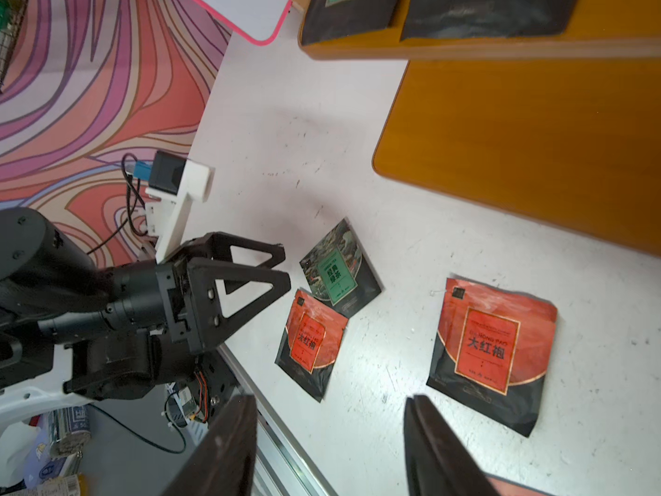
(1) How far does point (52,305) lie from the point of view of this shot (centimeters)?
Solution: 23.8 cm
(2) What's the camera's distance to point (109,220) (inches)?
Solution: 24.4 in
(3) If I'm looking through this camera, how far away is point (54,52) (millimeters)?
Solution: 482 mm
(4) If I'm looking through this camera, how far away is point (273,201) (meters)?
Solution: 0.437 m
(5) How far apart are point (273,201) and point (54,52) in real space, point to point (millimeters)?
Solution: 416 mm
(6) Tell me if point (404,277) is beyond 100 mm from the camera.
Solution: yep
